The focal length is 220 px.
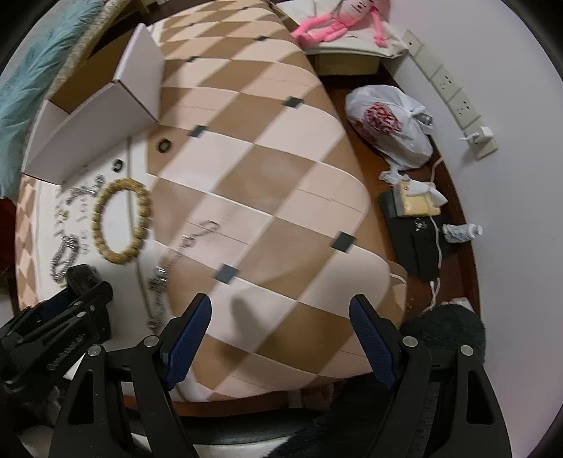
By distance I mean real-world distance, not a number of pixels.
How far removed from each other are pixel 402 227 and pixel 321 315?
0.530 metres

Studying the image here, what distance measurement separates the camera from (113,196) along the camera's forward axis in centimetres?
15.6

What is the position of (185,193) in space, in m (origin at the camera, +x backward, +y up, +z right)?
(-0.152, 0.035, -0.072)

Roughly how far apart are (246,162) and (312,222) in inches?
2.56

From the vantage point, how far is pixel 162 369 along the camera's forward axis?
0.058 meters

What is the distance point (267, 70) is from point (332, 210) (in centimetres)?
14.9

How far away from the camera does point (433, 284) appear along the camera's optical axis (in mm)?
535

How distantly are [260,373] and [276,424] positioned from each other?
4.48 inches

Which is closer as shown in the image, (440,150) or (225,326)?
(225,326)

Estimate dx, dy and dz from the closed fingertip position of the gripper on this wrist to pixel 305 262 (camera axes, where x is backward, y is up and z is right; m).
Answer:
(-0.015, 0.021, 0.016)

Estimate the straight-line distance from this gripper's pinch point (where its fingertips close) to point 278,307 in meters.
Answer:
0.016

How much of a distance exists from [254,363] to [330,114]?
20.1 centimetres

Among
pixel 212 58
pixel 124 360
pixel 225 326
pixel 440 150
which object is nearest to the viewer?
pixel 124 360

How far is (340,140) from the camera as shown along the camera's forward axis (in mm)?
151

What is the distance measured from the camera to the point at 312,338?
0.139m

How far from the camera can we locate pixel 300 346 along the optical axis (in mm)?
139

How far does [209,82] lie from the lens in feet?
0.531

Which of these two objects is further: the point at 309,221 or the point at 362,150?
the point at 362,150

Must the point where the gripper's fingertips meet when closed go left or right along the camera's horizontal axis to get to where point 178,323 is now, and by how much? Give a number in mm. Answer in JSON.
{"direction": "left", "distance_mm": 44}

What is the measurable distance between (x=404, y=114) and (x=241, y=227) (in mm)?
525

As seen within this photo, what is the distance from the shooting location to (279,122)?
153 mm

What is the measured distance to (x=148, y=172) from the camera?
15.6 centimetres

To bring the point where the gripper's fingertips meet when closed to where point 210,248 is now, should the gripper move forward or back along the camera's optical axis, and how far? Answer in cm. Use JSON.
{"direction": "forward", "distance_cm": 1.9}

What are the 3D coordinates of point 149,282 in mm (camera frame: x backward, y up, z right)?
(-148, -34, -103)

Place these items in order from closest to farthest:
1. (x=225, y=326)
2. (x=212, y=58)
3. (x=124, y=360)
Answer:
(x=124, y=360), (x=225, y=326), (x=212, y=58)

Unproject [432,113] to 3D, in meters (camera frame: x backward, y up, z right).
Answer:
(-0.455, 0.384, 0.467)

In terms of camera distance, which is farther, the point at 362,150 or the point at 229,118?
the point at 362,150
